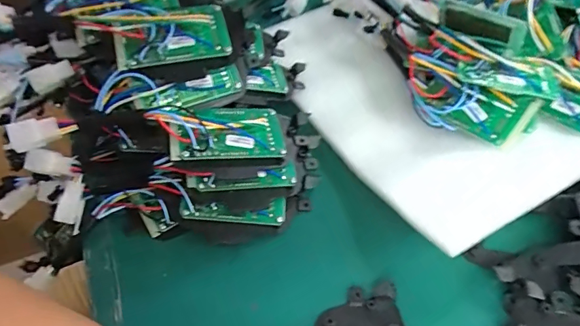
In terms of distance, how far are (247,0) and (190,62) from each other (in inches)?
8.72

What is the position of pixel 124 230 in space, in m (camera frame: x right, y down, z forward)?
(-0.127, 0.052, 0.323)

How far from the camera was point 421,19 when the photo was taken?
411 millimetres

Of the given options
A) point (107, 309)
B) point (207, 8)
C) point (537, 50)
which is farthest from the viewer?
point (537, 50)

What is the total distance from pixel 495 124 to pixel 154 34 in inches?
10.59

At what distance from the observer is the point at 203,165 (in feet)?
0.965

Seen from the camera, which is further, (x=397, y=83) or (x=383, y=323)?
(x=397, y=83)

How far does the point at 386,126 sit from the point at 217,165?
0.152m

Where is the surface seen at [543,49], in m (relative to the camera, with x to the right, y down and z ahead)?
(0.225, -0.101, 0.375)

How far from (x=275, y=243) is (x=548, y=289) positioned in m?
0.183

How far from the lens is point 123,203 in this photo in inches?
12.75

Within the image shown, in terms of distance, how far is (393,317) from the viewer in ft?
0.885

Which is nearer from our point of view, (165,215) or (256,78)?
(165,215)

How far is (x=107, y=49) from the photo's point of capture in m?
0.322

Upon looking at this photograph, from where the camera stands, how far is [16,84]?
38.4 centimetres

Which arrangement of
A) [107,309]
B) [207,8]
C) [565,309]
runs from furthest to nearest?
[207,8], [107,309], [565,309]

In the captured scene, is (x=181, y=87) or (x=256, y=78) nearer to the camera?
(x=181, y=87)

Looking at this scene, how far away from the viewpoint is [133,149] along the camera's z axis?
336 mm

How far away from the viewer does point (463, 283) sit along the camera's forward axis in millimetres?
284

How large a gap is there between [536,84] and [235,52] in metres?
0.236

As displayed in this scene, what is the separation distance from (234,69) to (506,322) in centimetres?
25.6

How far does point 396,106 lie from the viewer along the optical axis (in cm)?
37.3

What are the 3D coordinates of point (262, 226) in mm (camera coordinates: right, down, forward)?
(-20, 47, 313)
